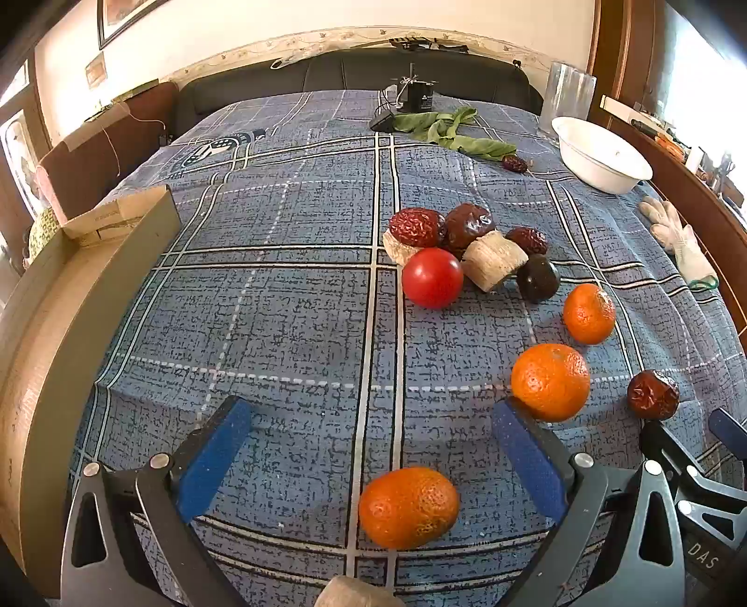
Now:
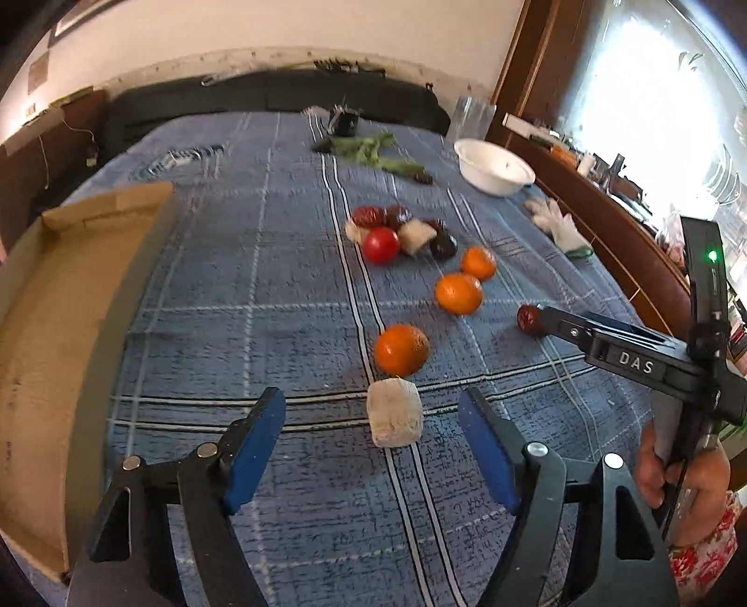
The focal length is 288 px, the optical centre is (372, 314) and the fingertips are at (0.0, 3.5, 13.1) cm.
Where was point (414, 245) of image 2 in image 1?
[489, 276]
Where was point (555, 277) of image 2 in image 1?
[681, 328]
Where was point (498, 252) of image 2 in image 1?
[615, 283]
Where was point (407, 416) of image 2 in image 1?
out of view
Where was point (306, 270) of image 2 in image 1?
[307, 314]
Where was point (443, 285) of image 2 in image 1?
[526, 369]
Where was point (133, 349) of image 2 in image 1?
[98, 402]
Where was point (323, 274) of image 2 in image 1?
[331, 324]
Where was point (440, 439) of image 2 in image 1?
out of view
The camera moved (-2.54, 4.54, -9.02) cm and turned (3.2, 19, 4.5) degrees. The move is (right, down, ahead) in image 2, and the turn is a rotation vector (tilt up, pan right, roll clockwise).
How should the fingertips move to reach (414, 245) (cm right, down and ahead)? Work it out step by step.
In image 1: (489, 276)
Lens distortion: small
With the camera's turn undone = (489, 276) rotated by (-3.2, -19, -4.5) degrees = (385, 290)
Parallax in y = 290 - 245 = 45 px
Pixels from centre = 290 - 314 = -24 px
Depth = (focal length * move down - pixels from centre * move ahead) / parallax = (288 * 4.54 - (-24) * (-9.02)) / 45 = (1307.52 - 216.48) / 45 = 1091.04 / 45 = 24.2 cm
Right of the camera ≈ 3.6 cm
Down from the camera ≈ -6.0 cm
Offset = (right, down, depth) - fingertips = (3.6, -6.0, 24.2) - (0.0, 3.5, 13.1) = (3.6, -9.5, 11.1) cm
Between the fingers? no
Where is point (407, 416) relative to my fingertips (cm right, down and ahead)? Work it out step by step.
In image 1: out of view, so can't triangulate
Depth by eye ≈ 12.7 cm
Right of the camera ≈ 1.6 cm
Down from the camera ≈ 4.7 cm
Offset = (right, down, depth) - fingertips = (1.6, 4.7, 12.7) - (0.0, 3.5, 13.1) = (1.6, 1.2, -0.4) cm
Between the fingers? maybe
